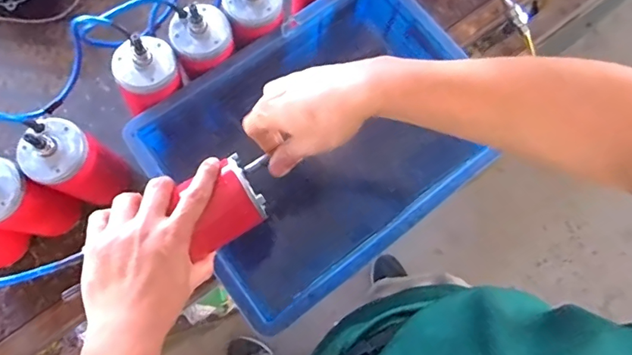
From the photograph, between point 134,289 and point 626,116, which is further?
point 134,289

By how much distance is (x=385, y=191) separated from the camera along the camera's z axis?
683 mm

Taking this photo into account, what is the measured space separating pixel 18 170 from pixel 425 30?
1.687 ft

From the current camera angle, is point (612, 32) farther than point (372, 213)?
Yes

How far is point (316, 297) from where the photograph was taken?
1.705ft

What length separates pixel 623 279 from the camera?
1.42 meters

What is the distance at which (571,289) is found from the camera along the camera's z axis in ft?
4.72

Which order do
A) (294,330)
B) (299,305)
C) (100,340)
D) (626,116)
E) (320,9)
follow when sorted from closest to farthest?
(626,116) → (100,340) → (299,305) → (320,9) → (294,330)

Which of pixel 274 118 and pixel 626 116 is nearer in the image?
pixel 626 116

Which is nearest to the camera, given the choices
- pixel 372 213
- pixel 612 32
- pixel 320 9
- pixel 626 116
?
pixel 626 116

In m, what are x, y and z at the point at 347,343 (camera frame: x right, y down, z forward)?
(0.031, 0.172, 0.509)

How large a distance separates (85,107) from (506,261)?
1248mm

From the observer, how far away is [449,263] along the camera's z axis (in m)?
1.46

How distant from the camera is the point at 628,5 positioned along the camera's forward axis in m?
1.53

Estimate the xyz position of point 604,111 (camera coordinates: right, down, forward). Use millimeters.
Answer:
(209, -49, 348)

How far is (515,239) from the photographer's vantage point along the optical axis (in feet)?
4.79

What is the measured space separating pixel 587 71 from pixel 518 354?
0.21 meters

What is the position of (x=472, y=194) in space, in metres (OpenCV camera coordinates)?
(0.469, 0.046, 1.453)

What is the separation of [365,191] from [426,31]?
236 mm

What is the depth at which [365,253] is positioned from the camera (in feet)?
1.72

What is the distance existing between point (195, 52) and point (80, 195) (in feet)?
0.75

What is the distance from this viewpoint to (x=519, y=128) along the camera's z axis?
14.69 inches

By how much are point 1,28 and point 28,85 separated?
0.12 m
